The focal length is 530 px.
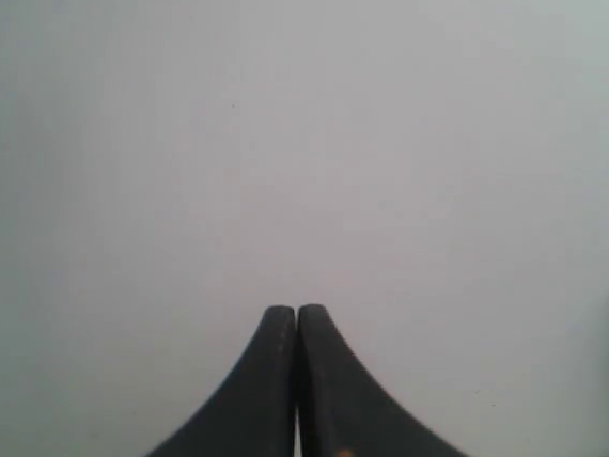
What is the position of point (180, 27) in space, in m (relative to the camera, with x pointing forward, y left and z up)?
(0.658, 0.159, 0.257)

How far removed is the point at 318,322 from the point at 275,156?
0.57m

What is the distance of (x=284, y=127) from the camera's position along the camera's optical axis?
659 millimetres

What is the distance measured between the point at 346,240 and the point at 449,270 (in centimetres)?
13.0

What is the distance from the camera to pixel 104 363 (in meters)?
0.74

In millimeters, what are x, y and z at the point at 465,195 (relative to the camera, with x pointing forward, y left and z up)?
(644, -194, 40)

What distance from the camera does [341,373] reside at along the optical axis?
88 millimetres

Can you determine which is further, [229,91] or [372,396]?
[229,91]

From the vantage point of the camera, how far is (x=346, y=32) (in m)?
0.64

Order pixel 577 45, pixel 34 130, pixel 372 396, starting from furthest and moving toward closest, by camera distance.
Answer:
1. pixel 34 130
2. pixel 577 45
3. pixel 372 396

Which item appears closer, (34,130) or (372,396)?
(372,396)

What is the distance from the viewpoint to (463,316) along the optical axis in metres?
0.66

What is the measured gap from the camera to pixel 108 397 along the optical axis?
0.75 m

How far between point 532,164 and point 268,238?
33.2cm

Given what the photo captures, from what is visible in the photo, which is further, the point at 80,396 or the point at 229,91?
the point at 80,396

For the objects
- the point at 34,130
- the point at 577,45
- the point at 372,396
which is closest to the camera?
the point at 372,396

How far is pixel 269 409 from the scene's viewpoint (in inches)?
3.04

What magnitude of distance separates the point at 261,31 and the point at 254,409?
24.96 inches

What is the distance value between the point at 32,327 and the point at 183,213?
10.94 inches

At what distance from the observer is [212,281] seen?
70.6 cm

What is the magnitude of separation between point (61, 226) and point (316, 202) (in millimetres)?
351

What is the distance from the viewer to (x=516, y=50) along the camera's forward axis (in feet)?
2.03

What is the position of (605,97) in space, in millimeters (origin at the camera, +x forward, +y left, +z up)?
(613, -345, 151)
